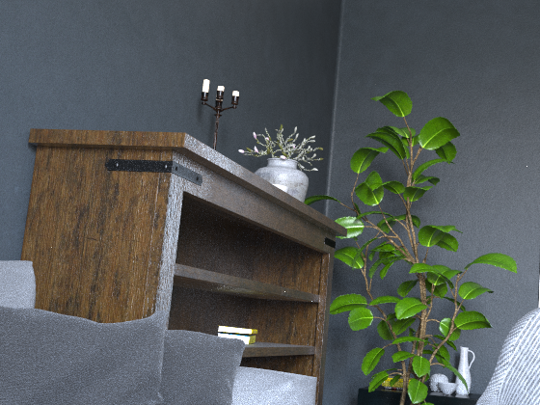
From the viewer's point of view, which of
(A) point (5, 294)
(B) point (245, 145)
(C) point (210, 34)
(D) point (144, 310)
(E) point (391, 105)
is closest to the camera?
(A) point (5, 294)

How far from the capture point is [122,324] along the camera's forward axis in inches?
61.5

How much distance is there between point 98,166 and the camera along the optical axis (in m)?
2.35

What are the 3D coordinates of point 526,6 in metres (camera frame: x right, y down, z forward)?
(1.63, -1.25, 5.29)

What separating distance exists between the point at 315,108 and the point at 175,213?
2.97 metres

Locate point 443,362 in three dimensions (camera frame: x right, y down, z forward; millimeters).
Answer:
(862, 796, 4223)

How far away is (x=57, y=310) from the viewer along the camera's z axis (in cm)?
232

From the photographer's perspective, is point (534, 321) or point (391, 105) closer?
point (534, 321)

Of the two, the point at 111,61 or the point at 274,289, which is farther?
the point at 274,289

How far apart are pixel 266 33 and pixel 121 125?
155 cm

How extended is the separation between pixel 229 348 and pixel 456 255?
11.7 feet

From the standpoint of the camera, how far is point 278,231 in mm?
3189

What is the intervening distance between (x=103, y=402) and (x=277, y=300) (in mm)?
2606

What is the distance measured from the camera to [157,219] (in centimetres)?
227

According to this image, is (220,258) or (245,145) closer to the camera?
(220,258)

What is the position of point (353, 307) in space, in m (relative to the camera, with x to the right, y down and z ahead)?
(0.44, 0.55, 4.47)

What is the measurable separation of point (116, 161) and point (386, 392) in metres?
2.79

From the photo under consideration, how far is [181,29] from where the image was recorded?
10.9 ft

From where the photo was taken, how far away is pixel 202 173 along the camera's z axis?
2.48 meters

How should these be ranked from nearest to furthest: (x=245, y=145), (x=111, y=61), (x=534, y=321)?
(x=534, y=321) → (x=111, y=61) → (x=245, y=145)

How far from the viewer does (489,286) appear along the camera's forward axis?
5.08 m

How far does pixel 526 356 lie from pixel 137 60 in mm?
1706

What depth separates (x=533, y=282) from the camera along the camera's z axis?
5009 millimetres
